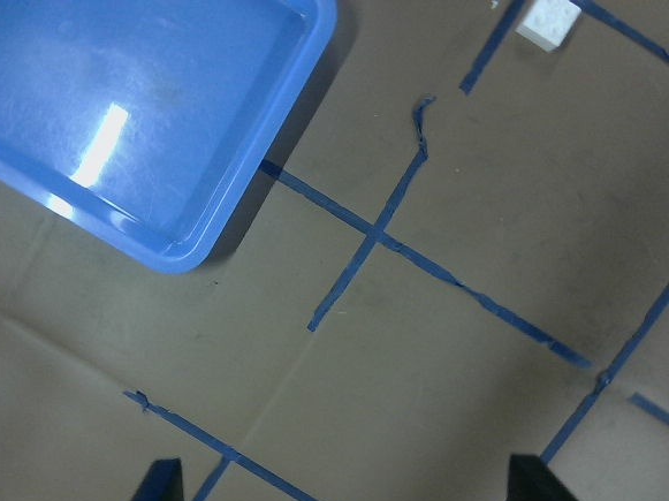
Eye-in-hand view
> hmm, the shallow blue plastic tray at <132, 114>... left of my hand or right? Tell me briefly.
My answer: left.
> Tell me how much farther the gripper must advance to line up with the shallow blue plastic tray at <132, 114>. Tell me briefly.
About 312 millimetres along the axis.
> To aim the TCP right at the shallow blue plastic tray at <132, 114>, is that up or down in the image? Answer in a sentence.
That's a move up.
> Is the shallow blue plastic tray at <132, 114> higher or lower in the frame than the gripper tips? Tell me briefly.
In the frame, the shallow blue plastic tray at <132, 114> appears higher than the gripper tips.
